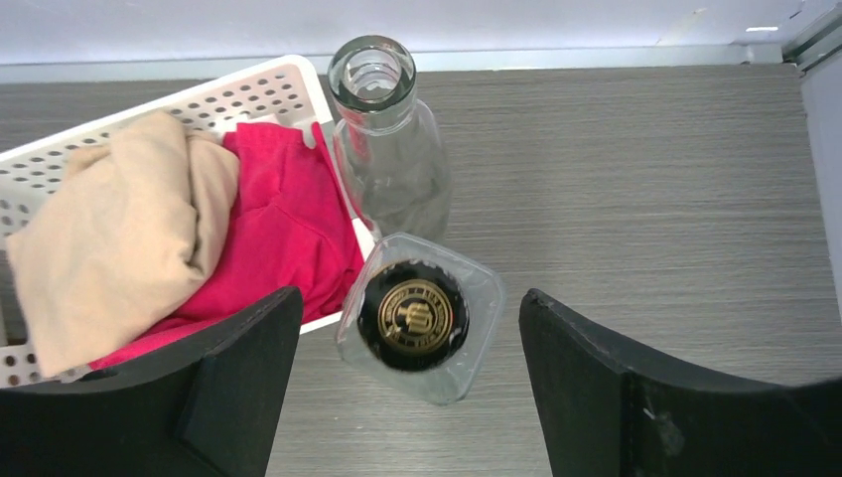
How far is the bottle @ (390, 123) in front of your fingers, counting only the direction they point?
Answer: The axial distance from the jaws to the bottle @ (390, 123) is 4.7 cm.
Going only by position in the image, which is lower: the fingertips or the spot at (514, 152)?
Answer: The fingertips are lower in the image.
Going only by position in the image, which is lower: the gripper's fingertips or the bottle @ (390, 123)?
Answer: In the image, the gripper's fingertips appear lower than the bottle @ (390, 123).
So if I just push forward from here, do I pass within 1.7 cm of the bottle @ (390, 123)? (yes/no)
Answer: No.
